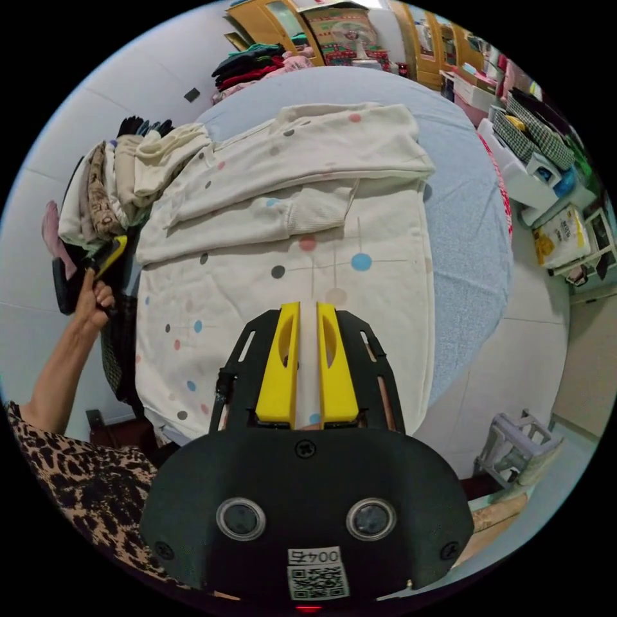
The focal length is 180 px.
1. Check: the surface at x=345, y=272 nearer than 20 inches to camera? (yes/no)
yes
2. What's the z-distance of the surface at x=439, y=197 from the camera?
I'd say 6 inches.
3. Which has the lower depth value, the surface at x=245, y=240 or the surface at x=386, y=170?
That's the surface at x=386, y=170.
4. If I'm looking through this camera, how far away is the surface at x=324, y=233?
The depth is 7 inches.
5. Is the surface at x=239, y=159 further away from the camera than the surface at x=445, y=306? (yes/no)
yes
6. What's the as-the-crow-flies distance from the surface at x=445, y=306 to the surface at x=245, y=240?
Around 9 inches.
